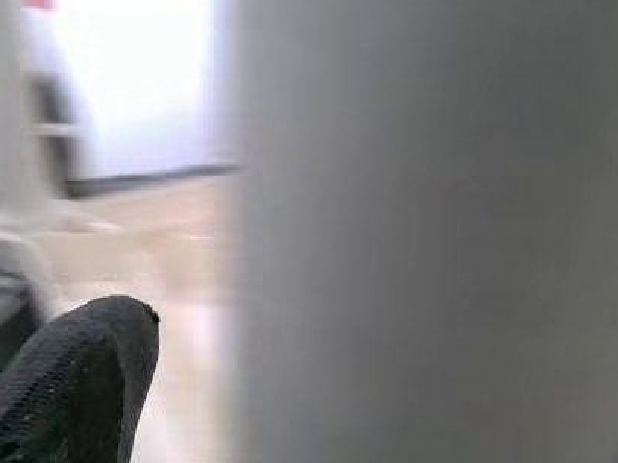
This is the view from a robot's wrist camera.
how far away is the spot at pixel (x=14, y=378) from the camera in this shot 2.6 in, roughly.
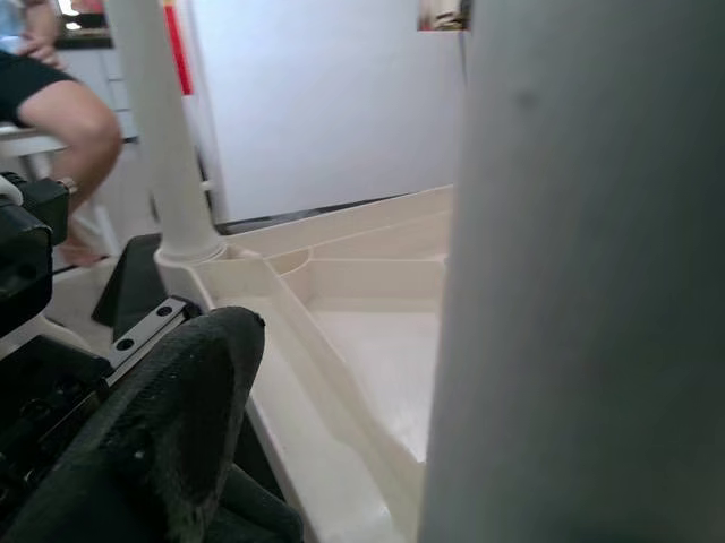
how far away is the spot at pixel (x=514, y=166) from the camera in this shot 2.9 in, roughly.
